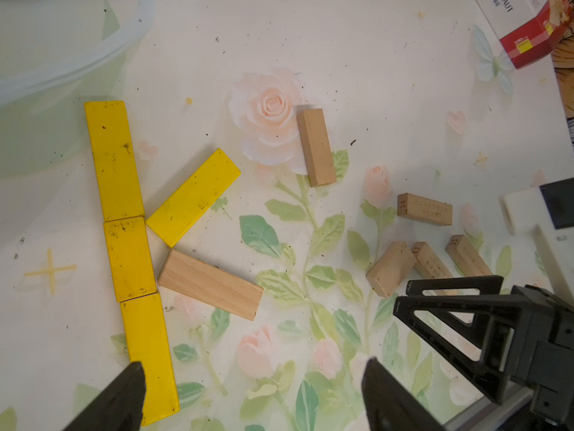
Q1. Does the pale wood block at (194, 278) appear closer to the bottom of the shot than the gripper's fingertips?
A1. no

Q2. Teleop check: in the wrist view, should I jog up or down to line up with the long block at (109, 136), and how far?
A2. up by 50 millimeters

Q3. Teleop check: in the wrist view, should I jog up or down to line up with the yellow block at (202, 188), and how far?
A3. up by 8 millimeters

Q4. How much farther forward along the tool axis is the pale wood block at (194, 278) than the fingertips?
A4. ~122 millimeters

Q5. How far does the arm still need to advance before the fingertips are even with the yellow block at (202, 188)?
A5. ~163 millimeters

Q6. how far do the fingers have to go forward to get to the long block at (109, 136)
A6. ~159 millimeters

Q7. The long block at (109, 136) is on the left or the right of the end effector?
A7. left

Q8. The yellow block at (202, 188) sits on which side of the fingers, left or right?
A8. left

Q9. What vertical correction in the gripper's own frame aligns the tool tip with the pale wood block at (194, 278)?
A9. down by 52 millimeters

